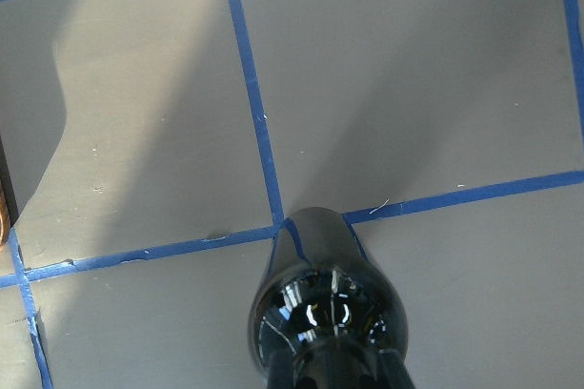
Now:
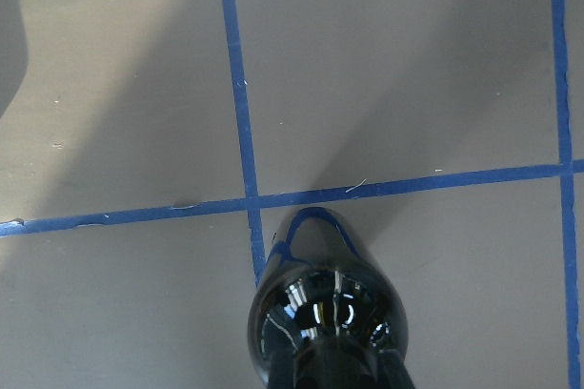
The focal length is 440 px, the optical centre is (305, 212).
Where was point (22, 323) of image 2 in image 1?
[78, 355]
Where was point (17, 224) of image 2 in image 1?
[68, 264]
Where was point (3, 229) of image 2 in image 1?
[55, 269]
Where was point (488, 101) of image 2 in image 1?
[506, 113]
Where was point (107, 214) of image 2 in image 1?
[147, 250]
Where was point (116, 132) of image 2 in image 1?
[150, 173]
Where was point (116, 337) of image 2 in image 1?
[163, 365]
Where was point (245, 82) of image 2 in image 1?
[265, 116]
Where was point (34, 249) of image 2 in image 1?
[84, 286]
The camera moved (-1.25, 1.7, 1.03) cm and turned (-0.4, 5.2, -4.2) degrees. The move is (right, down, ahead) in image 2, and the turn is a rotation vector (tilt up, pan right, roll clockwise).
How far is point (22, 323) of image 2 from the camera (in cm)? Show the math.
Same point in image 1: (78, 355)
Lens distortion: small
Corrected for the turn = (78, 355) rotated by (0.4, -5.2, 4.2) degrees = (15, 340)
Parallax in y = 340 - 323 = 17 px
Pixels from centre = 340 - 212 = 128 px
Depth = (focal length * move down - pixels from centre * move ahead) / parallax = (440 * 1.7 - 128 * 1.03) / 17 = (748 - 131.84) / 17 = 616.16 / 17 = 36.2 cm
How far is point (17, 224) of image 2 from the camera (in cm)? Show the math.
Same point in image 1: (68, 264)
Lens distortion: small
Corrected for the turn = (68, 264) rotated by (0.4, -5.2, 4.2) degrees = (11, 244)
Parallax in y = 244 - 224 = 20 px
Pixels from centre = 244 - 212 = 32 px
Depth = (focal length * move down - pixels from centre * move ahead) / parallax = (440 * 1.7 - 32 * 1.03) / 20 = (748 - 32.96) / 20 = 715.04 / 20 = 35.8 cm
